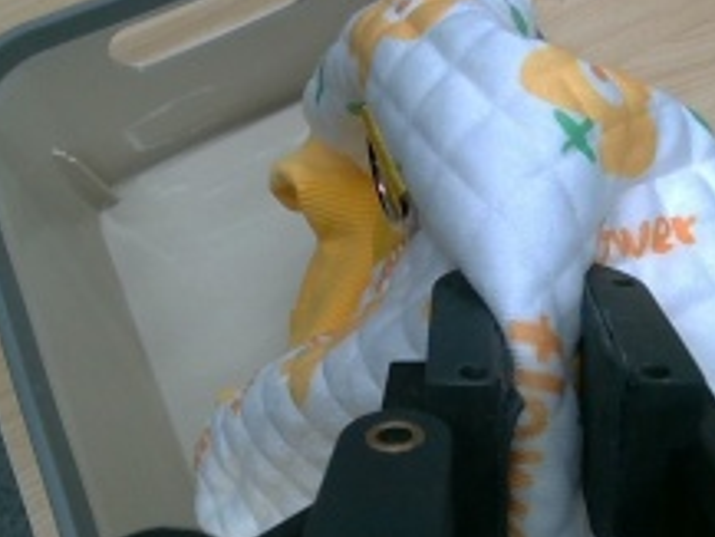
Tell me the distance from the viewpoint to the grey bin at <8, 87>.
0.278 metres
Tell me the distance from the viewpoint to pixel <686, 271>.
0.116 metres
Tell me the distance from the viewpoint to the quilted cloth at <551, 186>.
0.092 metres
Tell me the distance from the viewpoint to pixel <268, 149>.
0.340 metres
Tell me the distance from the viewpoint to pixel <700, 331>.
0.111 metres
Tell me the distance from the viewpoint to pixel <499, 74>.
0.099 metres
